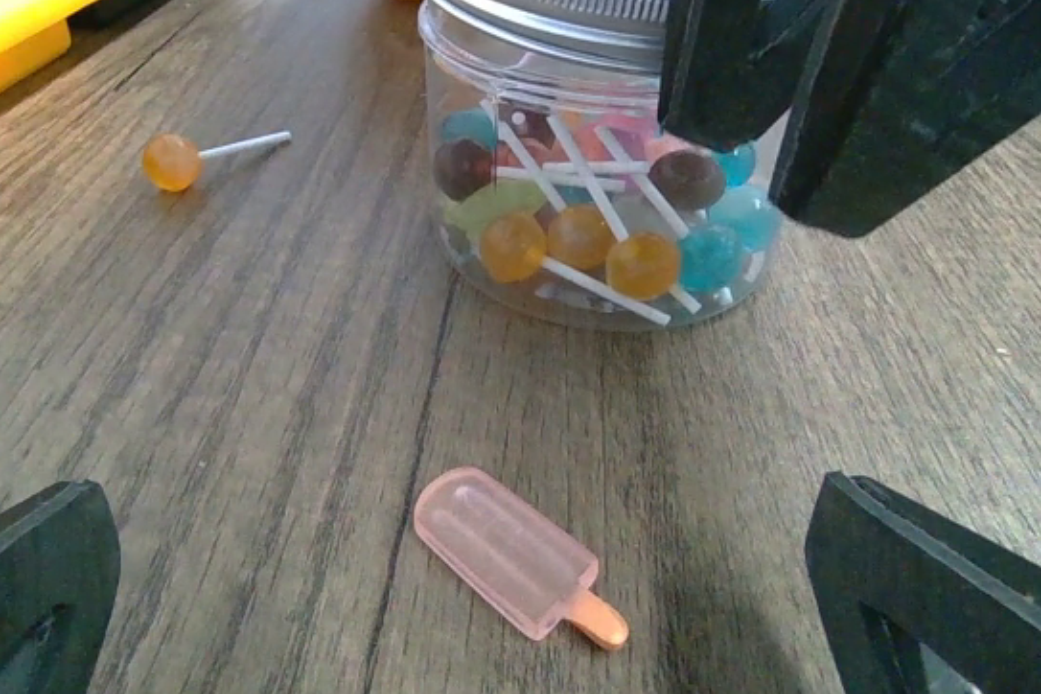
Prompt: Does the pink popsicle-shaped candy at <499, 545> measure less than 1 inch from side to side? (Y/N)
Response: Y.

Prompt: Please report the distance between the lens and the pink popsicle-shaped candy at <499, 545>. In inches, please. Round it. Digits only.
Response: 4

